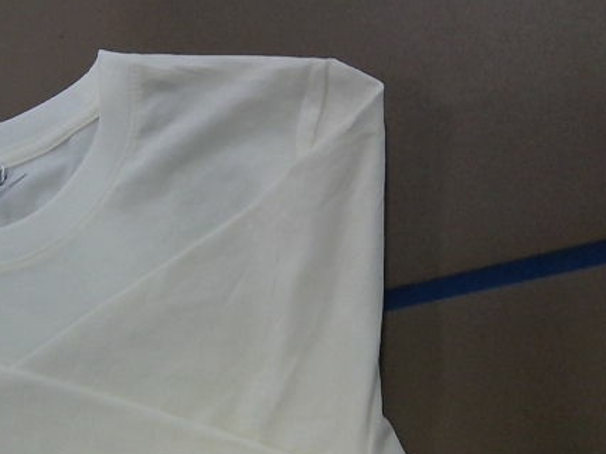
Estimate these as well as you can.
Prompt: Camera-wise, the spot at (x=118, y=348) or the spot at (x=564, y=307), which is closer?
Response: That's the spot at (x=564, y=307).

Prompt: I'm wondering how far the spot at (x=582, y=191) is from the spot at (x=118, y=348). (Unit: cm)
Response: About 23.8 cm, straight-line.

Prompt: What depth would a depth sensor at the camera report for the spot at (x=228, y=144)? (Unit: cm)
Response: Somewhere near 33.3 cm.

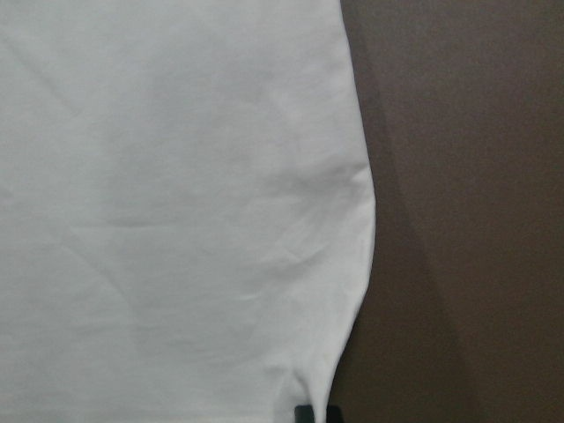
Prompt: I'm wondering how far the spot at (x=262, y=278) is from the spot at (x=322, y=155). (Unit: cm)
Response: About 6.3 cm, straight-line.

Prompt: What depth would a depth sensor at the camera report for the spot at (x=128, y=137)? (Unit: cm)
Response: Somewhere near 20.5 cm.

